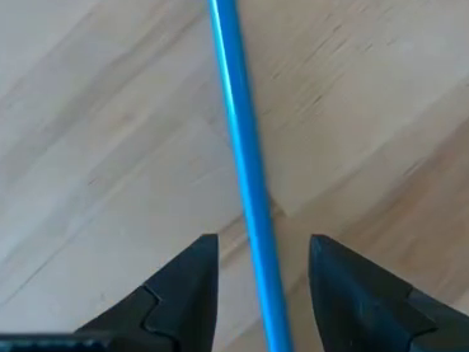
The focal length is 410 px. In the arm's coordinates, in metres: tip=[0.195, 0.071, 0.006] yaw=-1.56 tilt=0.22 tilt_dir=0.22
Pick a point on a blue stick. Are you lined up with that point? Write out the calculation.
Blue stick: at (243, 168)
Going straight down, the gripper lands at: (268, 239)
Error right in the picture: about -0.008 m
Error up in the picture: about 0.022 m
Picture right, in the arm's axes = (cos(yaw), sin(yaw)) = (cos(-1.56), sin(-1.56)) = (0.011, -1.000)
Picture up, in the arm's axes = (-sin(yaw), cos(yaw)) = (1.000, 0.011)
Move = error right * picture right + error up * picture up = -0.008 * (0.011, -1.000) + 0.022 * (1.000, 0.011) = (0.022, 0.008) m
Target = tip + move = (0.195, 0.071) + (0.022, 0.008) = (0.217, 0.079) m
Distance to move = sqrt(0.022^2 + 0.008^2) = 0.023 m
Lined up (within 0.02 m)? 0.023 >= 0.02, so no
